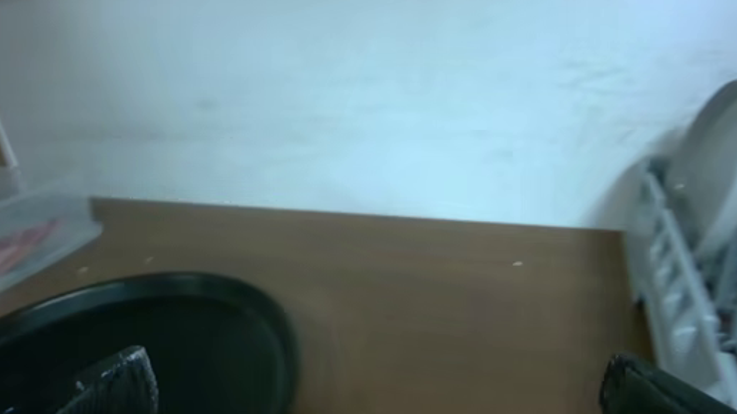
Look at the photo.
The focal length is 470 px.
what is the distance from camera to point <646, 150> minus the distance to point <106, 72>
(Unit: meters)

-0.241

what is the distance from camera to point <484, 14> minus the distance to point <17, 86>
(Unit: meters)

-0.327

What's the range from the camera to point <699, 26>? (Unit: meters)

0.460

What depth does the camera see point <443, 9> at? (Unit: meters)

0.542

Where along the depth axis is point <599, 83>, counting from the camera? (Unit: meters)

0.512

